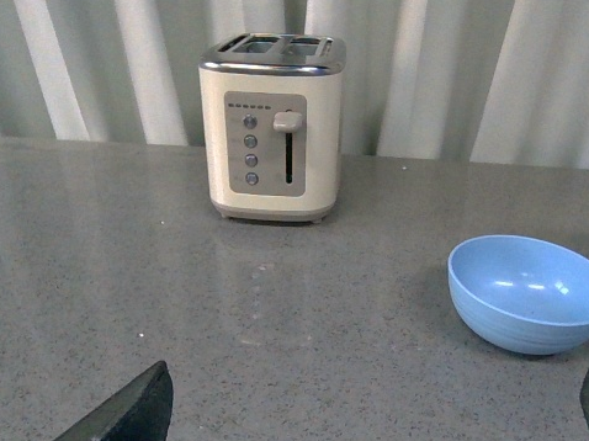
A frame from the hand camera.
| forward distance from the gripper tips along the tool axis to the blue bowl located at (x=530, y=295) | 30.2 centimetres. |
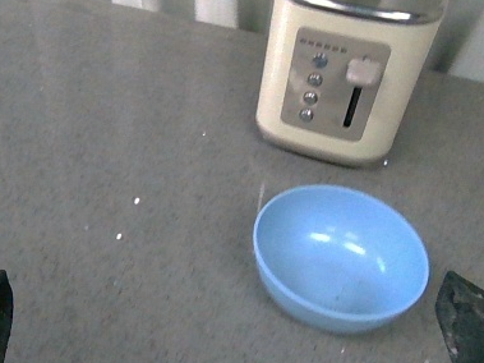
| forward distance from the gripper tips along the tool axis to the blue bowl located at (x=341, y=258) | 27.6 centimetres. |
